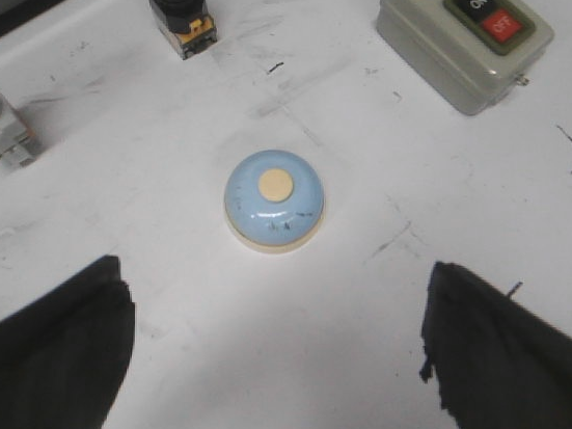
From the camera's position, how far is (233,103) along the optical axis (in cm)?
34.2

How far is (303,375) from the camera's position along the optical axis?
11.70 inches

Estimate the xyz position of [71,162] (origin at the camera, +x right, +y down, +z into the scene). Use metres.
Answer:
(-0.137, -0.033, 0.325)

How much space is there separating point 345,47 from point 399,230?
137 millimetres

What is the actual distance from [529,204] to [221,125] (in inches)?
8.17

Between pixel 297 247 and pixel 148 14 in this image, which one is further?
pixel 148 14

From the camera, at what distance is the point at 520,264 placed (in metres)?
0.320

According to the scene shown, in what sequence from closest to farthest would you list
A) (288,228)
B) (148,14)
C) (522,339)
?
1. (522,339)
2. (288,228)
3. (148,14)

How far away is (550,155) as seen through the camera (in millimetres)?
342

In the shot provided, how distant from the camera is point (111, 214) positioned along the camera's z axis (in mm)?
317

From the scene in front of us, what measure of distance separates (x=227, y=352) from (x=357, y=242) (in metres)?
0.101

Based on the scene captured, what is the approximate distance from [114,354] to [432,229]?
256 millimetres

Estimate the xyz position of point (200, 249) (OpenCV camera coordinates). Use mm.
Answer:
(-52, 21, 314)

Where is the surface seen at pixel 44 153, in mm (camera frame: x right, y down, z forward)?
(-155, -39, 326)

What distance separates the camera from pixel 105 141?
1.082ft

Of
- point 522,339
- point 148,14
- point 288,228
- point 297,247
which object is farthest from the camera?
point 148,14

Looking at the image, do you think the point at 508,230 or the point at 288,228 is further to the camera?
the point at 508,230

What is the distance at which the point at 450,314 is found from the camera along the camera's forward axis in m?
0.102

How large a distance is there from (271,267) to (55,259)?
0.129 m

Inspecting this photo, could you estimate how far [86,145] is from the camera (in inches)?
12.94

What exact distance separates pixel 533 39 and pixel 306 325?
0.219m

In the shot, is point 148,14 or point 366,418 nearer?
point 366,418

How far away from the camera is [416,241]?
1.055 ft
